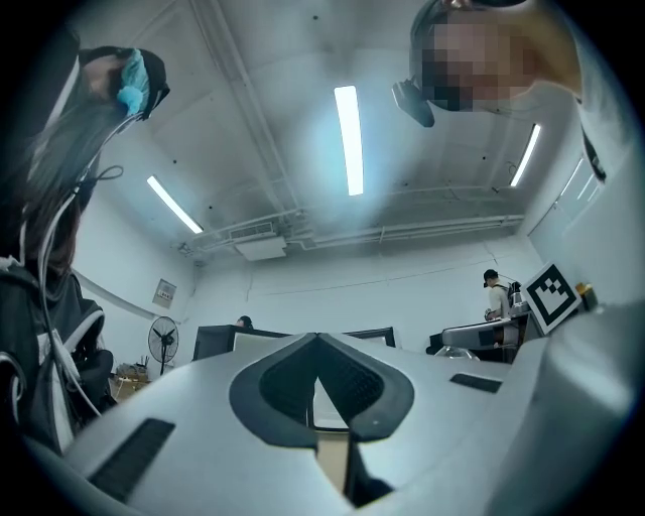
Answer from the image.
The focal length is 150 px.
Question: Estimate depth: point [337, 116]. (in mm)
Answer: 1640 mm

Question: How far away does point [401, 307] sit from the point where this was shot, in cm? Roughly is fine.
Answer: 230 cm

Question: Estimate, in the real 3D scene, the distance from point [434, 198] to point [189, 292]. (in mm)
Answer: 6380 mm

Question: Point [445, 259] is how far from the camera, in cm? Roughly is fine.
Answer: 251 cm

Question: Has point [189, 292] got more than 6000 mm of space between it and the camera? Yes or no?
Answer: No

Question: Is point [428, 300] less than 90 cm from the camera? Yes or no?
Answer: No

